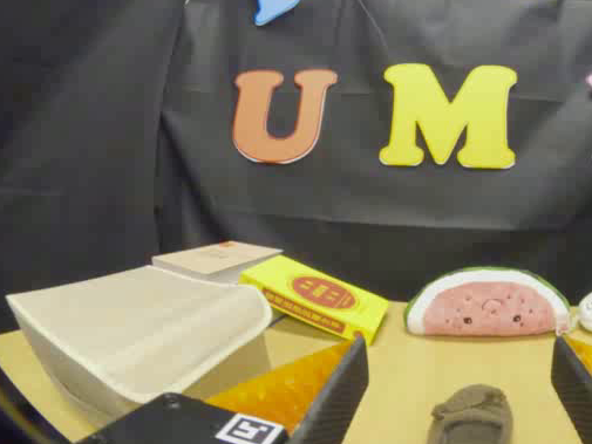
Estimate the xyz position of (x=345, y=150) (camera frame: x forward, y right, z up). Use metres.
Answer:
(1.003, 0.131, 0.219)

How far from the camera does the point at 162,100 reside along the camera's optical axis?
3.827ft

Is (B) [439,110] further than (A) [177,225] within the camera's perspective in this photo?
No

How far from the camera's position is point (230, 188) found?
44.90 inches

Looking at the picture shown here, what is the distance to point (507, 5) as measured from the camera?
760 millimetres

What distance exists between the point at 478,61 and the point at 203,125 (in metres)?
0.85

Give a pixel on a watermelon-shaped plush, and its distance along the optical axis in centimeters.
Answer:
(487, 304), 58.8 centimeters

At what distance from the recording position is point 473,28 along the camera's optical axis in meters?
0.81

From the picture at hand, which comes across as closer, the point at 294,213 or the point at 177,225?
the point at 294,213

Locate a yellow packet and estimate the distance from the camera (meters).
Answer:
[317,296], 0.701 meters

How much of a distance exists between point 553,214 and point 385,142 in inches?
19.59

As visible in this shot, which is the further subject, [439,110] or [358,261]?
[358,261]

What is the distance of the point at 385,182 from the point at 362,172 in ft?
0.22

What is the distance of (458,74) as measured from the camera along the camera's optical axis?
0.85m

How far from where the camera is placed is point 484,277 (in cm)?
60.4

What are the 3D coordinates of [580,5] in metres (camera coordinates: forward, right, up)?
(0.660, 0.728, 0.714)

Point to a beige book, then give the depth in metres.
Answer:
(217, 259), 0.818 metres

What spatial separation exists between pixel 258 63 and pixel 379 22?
0.40 m

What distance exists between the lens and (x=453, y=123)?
2.869 feet

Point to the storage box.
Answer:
[141,332]

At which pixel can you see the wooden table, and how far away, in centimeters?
(416, 355), 58.4 centimeters

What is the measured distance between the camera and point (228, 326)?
1.355 ft
